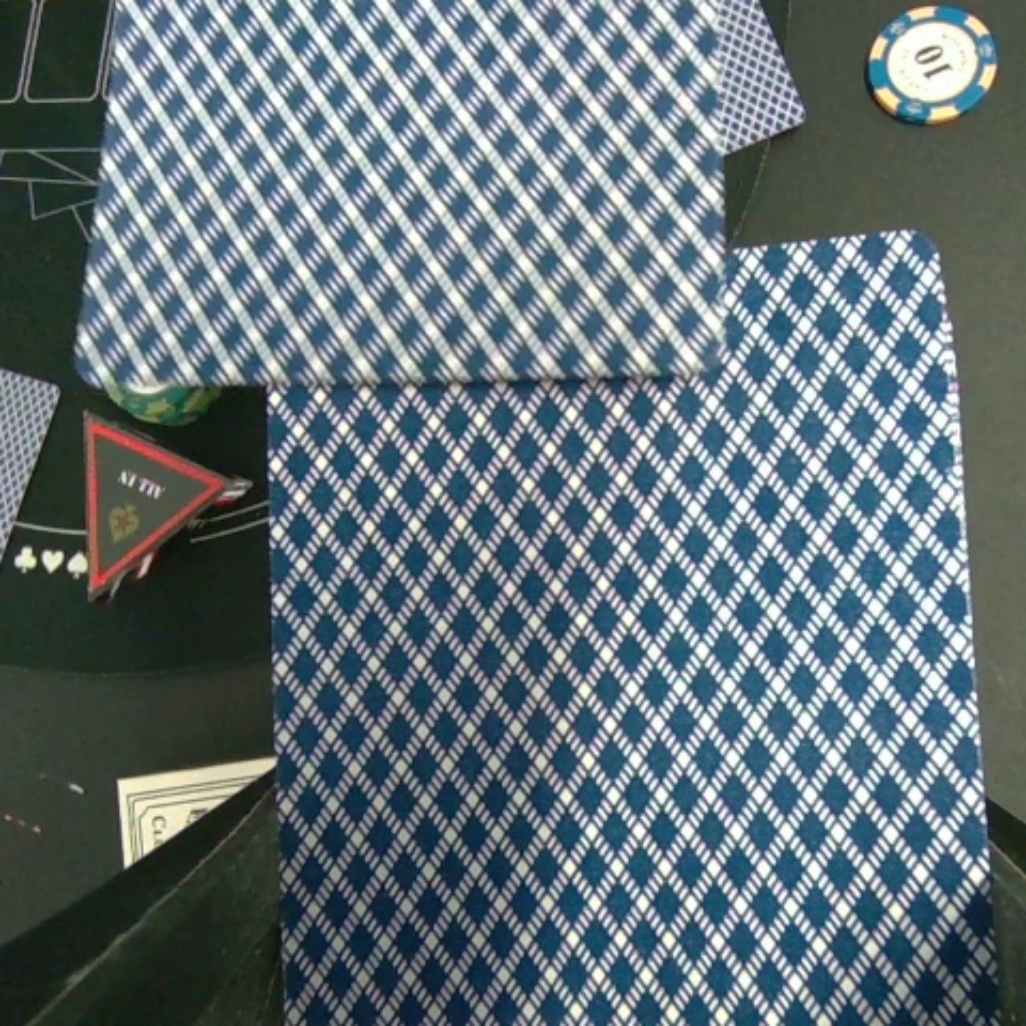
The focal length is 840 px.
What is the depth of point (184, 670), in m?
0.29
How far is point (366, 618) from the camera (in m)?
0.08
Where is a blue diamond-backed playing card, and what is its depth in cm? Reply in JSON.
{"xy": [631, 732], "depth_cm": 7.3}
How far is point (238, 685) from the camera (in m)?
0.29
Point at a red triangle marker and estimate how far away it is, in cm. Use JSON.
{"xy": [146, 492], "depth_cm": 28.8}
